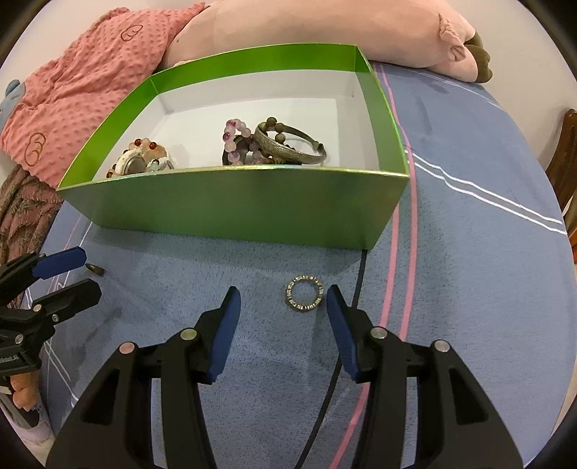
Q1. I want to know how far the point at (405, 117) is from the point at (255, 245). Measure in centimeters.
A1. Around 22.3 centimeters.

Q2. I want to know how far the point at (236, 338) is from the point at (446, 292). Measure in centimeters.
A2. Around 14.2 centimeters.

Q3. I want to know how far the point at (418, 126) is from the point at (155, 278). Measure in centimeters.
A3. Around 30.0 centimeters.

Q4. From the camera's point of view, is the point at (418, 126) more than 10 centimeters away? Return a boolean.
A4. true

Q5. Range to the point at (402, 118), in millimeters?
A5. Roughly 204 millimeters from the viewpoint.

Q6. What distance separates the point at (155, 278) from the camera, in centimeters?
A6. Looks like 14.8 centimeters.

